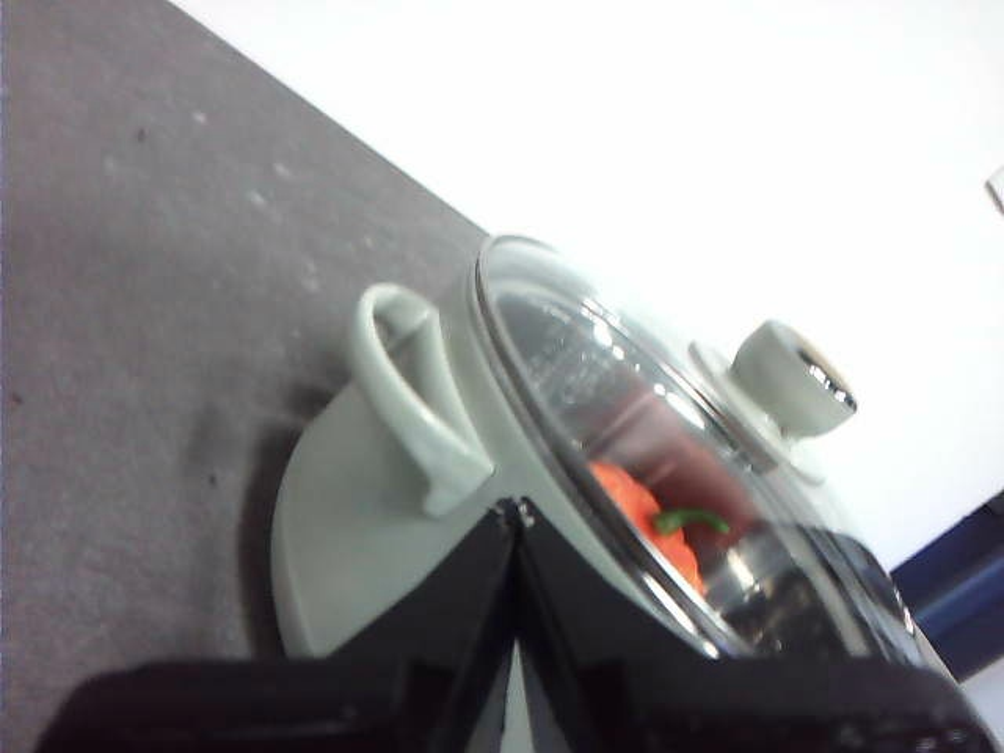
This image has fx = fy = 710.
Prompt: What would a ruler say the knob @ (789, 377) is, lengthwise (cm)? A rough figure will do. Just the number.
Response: 5

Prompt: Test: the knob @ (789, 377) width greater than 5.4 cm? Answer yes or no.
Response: No

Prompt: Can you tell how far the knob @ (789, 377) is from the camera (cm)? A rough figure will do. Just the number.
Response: 26

